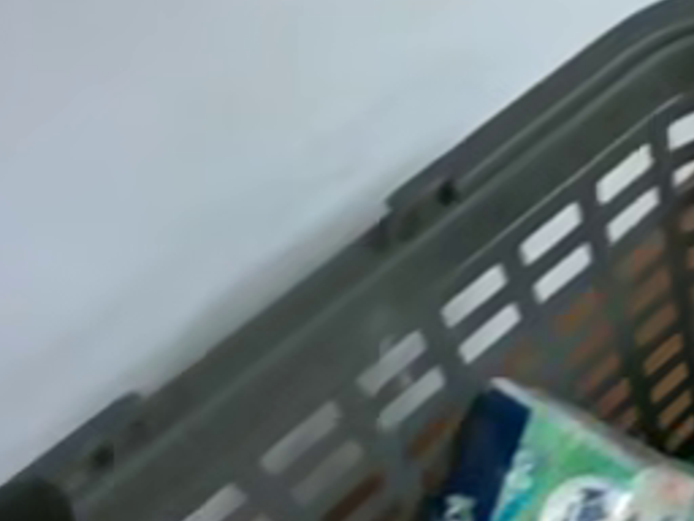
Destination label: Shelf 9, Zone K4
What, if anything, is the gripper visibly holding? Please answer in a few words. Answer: Nothing visible
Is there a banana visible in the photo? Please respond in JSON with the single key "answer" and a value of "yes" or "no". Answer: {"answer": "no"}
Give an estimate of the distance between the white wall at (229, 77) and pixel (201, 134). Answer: 26mm
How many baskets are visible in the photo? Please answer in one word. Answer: One
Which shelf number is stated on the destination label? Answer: The destination label states shelf number 9.
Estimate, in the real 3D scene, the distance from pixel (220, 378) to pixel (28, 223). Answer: 127mm
